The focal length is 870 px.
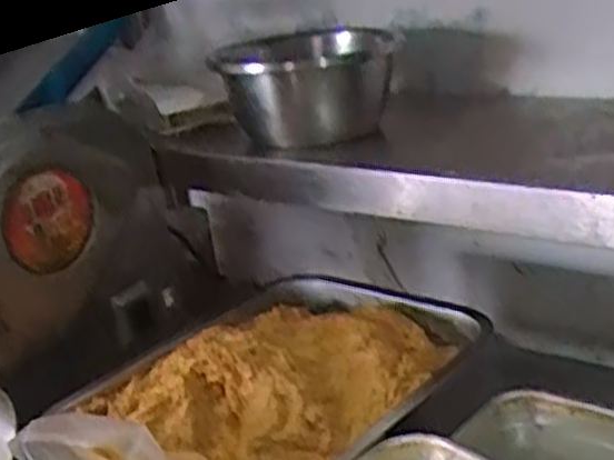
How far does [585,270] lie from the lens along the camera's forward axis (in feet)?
3.367

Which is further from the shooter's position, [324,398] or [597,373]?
[597,373]

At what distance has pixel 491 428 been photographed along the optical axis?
701mm

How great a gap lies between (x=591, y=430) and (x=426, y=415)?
129 mm

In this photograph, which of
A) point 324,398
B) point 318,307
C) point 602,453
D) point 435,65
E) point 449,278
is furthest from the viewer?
point 449,278

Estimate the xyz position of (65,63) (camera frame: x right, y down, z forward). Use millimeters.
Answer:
(-252, -173, 907)

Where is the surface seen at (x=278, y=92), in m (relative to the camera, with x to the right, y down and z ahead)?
(-0.029, -0.139, 0.883)

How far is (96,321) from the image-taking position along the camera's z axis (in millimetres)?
897

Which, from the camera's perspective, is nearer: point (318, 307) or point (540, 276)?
point (318, 307)

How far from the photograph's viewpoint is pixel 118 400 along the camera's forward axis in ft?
2.417

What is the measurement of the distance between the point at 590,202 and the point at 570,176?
68 mm

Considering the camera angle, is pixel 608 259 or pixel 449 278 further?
pixel 449 278

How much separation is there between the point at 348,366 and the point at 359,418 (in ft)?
0.239

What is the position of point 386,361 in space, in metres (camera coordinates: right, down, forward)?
(0.070, 0.117, 0.771)

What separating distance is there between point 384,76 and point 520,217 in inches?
10.75

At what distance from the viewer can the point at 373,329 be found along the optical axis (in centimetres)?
80.6

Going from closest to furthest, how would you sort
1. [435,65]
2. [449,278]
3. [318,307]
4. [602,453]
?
[602,453] < [318,307] < [435,65] < [449,278]

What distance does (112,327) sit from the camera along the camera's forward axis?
3.117 ft

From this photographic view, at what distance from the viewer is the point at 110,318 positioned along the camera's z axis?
931 millimetres

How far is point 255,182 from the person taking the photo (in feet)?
3.021

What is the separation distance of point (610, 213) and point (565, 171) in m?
0.090

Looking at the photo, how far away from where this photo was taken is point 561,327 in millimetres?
1116

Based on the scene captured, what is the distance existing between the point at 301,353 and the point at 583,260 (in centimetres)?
40.1
